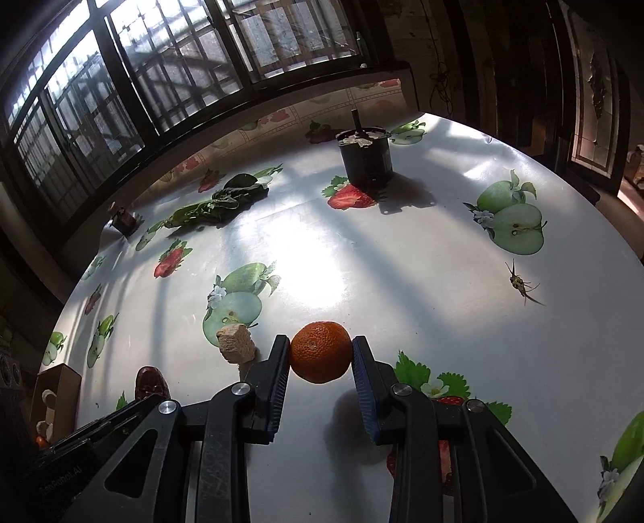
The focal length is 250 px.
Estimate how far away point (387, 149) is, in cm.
24.3
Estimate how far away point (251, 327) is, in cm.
18.7
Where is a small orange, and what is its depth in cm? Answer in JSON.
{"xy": [320, 355], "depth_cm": 10.5}
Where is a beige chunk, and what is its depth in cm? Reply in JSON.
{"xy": [238, 347], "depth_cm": 15.1}
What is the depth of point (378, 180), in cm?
25.7
